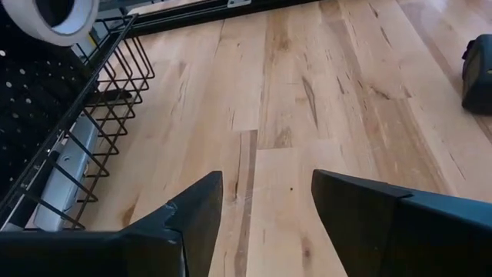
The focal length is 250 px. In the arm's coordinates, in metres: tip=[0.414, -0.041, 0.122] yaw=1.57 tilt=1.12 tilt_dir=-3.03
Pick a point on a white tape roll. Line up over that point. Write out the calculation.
White tape roll: pixel (64, 35)
Where the gripper would land: (295, 269)
Offset right in the picture ≈ -0.190 m
Offset up in the picture ≈ 0.181 m
Picture right, in the arm's axes = (cos(yaw), sin(yaw)) = (cos(1.57), sin(1.57)) = (0.001, 1.000)
Picture up, in the arm's axes = (-sin(yaw), cos(yaw)) = (-1.000, 0.001)
Move = offset right * picture right + offset up * picture up = -0.190 * (0.001, 1.000) + 0.181 * (-1.000, 0.001) = (-0.181, -0.190) m
New position = tip + move = (0.414, -0.041) + (-0.181, -0.190) = (0.233, -0.231) m
Distance to move = sqrt((-0.181)^2 + (-0.190)^2) = 0.262 m
Lined up before moving (within 0.02 m)? 0.262 >= 0.02, so no
